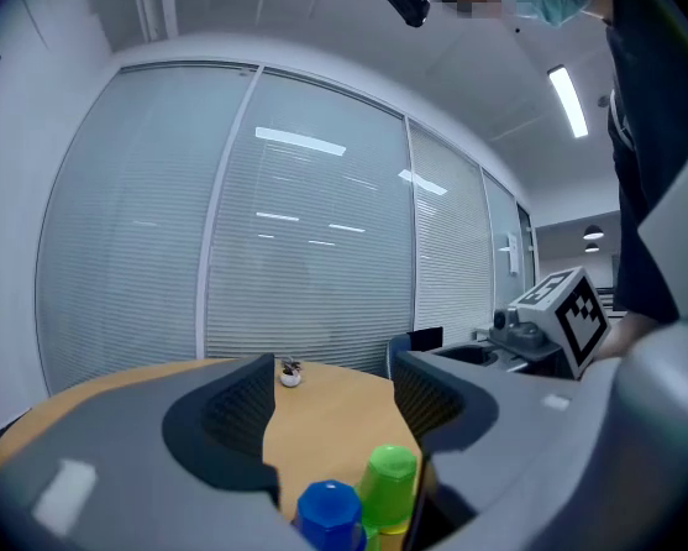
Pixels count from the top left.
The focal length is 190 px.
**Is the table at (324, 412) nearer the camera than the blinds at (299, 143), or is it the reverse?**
Going with the table.

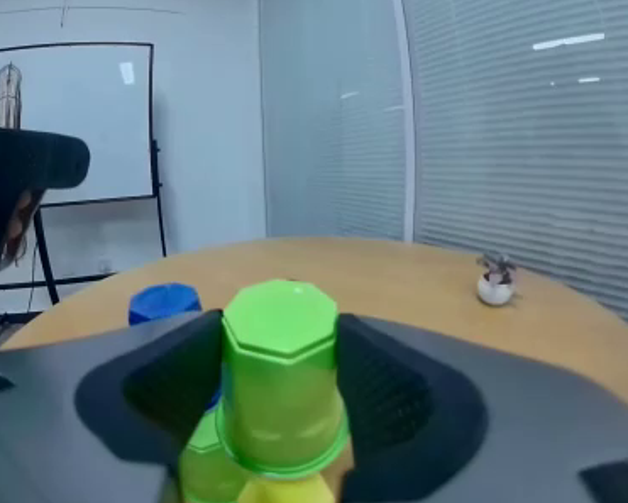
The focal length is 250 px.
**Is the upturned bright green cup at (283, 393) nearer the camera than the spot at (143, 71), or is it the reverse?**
Going with the upturned bright green cup at (283, 393).

